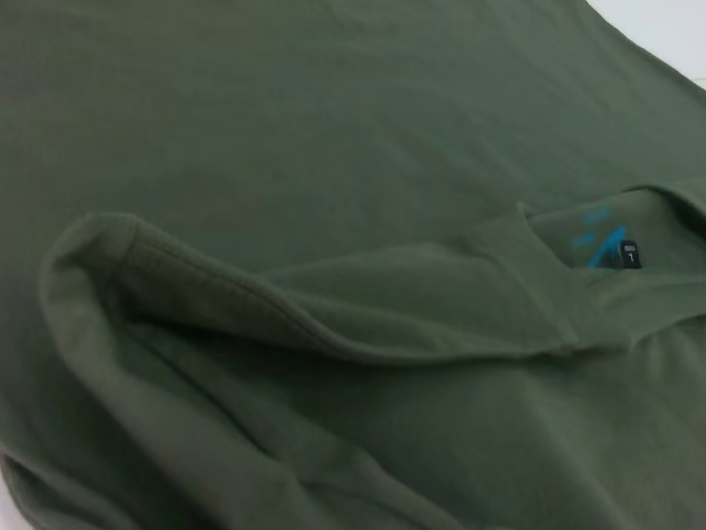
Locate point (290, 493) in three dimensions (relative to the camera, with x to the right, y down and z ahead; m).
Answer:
(-0.018, 0.064, 0.223)

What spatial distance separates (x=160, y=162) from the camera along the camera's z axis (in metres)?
0.321

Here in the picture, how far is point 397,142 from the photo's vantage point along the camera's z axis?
0.391 m

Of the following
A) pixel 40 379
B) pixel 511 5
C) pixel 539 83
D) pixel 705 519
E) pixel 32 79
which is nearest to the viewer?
pixel 40 379

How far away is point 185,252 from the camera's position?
0.801 feet

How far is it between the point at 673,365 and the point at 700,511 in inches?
2.78

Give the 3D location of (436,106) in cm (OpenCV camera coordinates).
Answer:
(4.6, -8.7, 43.1)

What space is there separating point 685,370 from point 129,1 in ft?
1.039

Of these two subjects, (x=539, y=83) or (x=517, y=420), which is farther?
(x=539, y=83)

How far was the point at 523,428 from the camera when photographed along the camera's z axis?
278 millimetres

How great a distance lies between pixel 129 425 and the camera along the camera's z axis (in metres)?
0.225

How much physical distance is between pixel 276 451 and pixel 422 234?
0.138m

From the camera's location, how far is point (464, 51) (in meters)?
0.495

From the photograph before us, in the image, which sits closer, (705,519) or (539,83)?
(705,519)

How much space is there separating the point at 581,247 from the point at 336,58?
0.556 ft

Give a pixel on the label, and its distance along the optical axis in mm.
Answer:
[607, 248], 372 mm

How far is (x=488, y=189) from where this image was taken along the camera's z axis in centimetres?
38.5

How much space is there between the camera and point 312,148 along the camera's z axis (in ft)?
1.192
